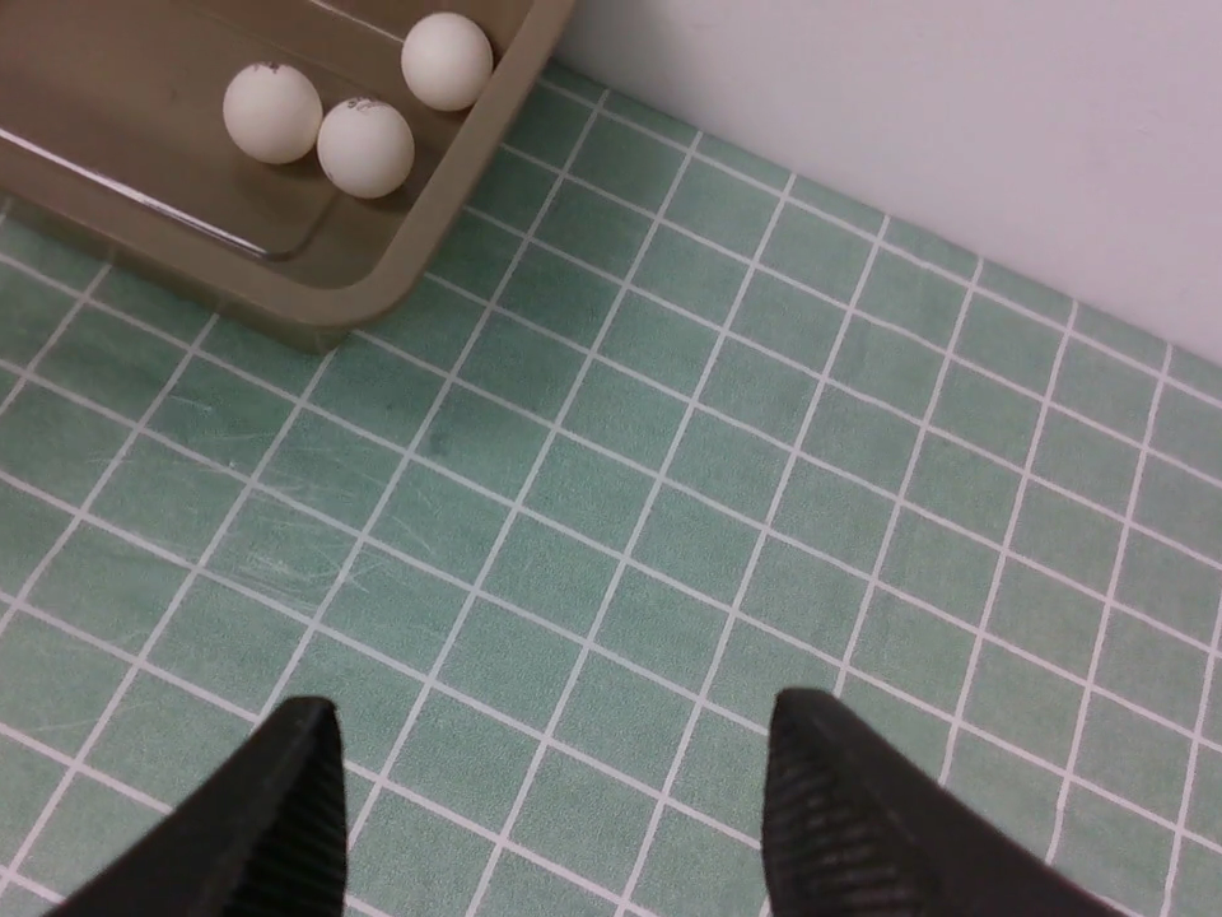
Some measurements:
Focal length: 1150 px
The white table tennis ball at pixel (271, 99) measures 3.9 centimeters across.
The white table tennis ball at pixel (271, 99) sits 46.3 centimeters from the camera.
